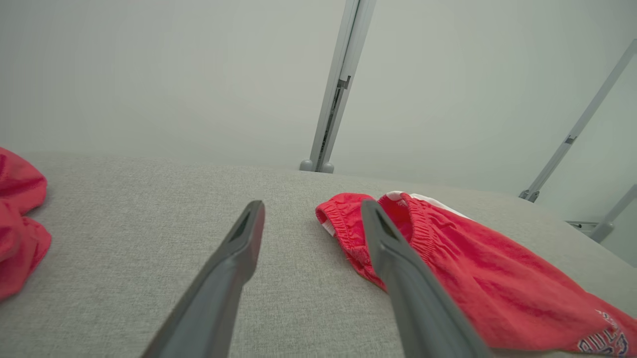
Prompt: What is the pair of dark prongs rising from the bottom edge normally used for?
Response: They are used to grip and pick up objects.

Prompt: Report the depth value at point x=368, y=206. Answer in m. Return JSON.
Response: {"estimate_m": 0.098}

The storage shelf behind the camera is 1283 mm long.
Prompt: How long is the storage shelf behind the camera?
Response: 1283 mm

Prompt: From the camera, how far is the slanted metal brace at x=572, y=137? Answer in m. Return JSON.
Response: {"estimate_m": 0.916}

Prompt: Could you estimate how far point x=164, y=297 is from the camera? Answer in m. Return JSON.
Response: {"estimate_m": 0.177}

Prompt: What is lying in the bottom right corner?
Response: A red garment

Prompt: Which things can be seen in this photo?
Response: Red cloth items, gripper fingers, metal struts, grey fabric surface, pale wall

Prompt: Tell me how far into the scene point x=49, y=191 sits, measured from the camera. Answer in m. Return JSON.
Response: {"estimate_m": 0.243}

